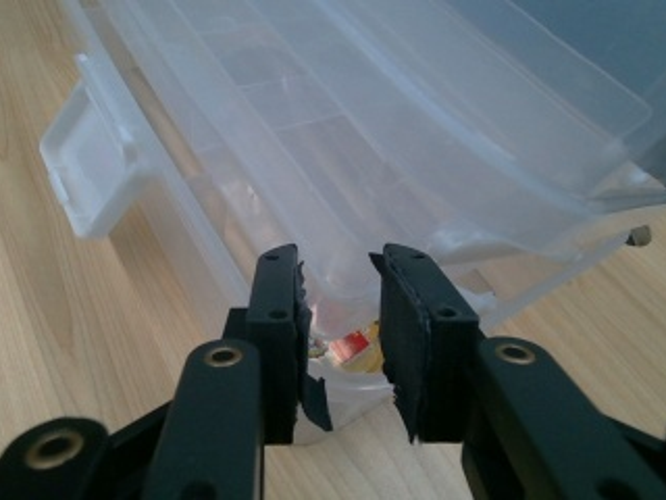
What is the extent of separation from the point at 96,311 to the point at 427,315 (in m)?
0.208

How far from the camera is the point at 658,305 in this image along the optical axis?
1.075 feet

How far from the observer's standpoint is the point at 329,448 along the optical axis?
21.9 cm

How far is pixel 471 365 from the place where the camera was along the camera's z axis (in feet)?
0.237

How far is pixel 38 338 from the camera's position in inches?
8.41

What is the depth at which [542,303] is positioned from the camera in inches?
12.01

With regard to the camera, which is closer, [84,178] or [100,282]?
[84,178]

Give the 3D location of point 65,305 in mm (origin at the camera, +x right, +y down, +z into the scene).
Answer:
(-140, 29, 227)

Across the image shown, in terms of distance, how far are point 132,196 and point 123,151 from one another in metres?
0.022

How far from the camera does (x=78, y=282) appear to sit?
9.26 inches

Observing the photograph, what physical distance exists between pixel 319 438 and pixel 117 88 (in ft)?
0.606

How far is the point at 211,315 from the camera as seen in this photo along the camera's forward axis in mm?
244

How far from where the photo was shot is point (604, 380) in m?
0.281

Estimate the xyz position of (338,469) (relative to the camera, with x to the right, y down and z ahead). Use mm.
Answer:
(2, 104, 215)

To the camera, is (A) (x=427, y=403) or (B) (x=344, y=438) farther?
(B) (x=344, y=438)

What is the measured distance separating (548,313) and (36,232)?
31.6 cm

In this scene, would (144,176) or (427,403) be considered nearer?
(427,403)

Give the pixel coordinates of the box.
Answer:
(336, 303)
